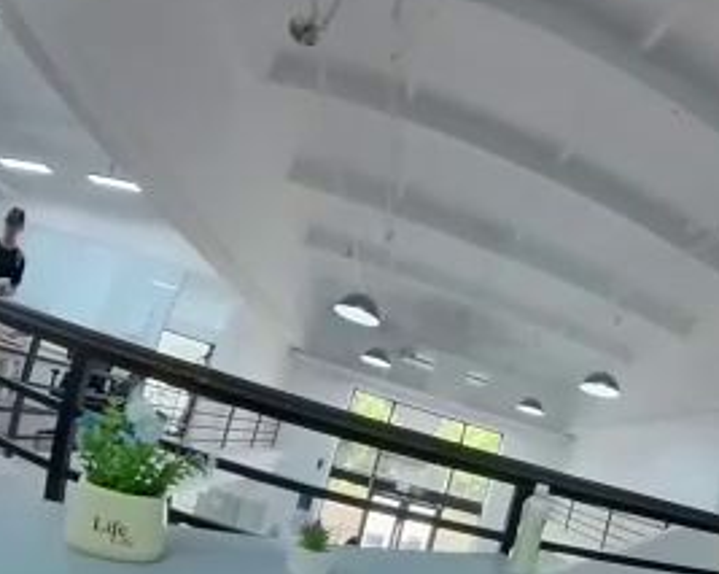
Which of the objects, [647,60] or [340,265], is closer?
[647,60]

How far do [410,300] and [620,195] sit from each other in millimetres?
3665

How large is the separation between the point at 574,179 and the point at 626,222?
721 millimetres

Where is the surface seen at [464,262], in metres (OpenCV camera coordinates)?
(1.320, -0.350, 5.404)

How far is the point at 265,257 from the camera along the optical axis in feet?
18.679

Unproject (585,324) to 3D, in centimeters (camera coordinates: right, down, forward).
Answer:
(313.3, 39.4, 525.2)

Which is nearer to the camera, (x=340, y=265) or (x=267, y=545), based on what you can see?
(x=267, y=545)

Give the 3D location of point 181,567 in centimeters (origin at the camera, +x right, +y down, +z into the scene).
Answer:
(-24.7, 30.9, 45.1)

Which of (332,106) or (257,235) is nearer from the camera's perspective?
(332,106)

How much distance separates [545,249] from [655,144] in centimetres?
203.5

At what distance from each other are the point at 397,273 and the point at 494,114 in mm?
2782

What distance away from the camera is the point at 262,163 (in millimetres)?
4805

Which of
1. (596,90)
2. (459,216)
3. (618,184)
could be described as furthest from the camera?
(459,216)

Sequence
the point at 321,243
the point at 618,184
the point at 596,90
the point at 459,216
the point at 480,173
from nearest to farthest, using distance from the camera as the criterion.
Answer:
the point at 596,90
the point at 618,184
the point at 480,173
the point at 459,216
the point at 321,243

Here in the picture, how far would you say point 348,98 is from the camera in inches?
154.22

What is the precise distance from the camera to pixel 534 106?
3.254 m

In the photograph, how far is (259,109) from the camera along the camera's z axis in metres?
4.346

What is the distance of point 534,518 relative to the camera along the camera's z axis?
72.2cm

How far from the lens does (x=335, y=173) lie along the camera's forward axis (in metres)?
5.103

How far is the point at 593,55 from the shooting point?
2277 millimetres

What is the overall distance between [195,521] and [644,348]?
6.167 m

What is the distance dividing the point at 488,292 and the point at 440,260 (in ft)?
2.691

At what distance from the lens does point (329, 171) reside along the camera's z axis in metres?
5.117
